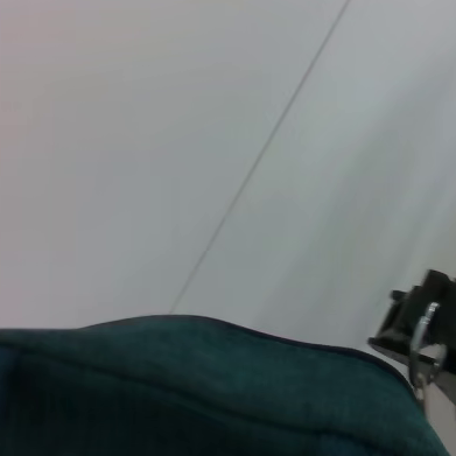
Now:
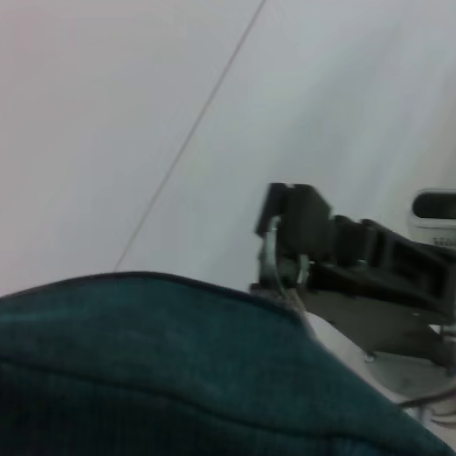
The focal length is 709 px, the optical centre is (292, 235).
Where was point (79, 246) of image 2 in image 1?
[144, 282]
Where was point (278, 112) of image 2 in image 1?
[334, 152]
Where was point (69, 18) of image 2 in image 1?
[143, 69]
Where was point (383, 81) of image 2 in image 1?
[437, 119]
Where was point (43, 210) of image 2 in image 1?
[112, 248]
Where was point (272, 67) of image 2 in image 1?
[329, 109]
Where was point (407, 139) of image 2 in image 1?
out of view
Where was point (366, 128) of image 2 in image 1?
[420, 166]
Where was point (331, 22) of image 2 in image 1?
[387, 65]
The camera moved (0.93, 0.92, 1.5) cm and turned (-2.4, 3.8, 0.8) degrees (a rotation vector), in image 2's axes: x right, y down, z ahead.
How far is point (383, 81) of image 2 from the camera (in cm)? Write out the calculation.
Same point in image 1: (437, 119)
Lens distortion: small
With the camera's turn undone = (437, 119) rotated by (2.4, -3.8, -0.8) degrees = (388, 88)
Shift in y = 88 - 81 = 7 px, too small to triangulate
Estimated depth ≈ 115.9 cm
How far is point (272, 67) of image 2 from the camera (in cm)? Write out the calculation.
Same point in image 1: (329, 109)
Lens distortion: small
With the camera's turn undone = (329, 109) rotated by (2.4, -3.8, -0.8) degrees = (280, 78)
Shift in y = 78 - 67 = 11 px
Pixels from centre = 78 - 235 = -157 px
Depth = (focal length * move down - pixels from centre * move ahead) / shift = (709 * 0.92 - (-157) * 1.5) / 11 = (652.28 - (-235.5)) / 11 = 887.78 / 11 = 80.7 cm
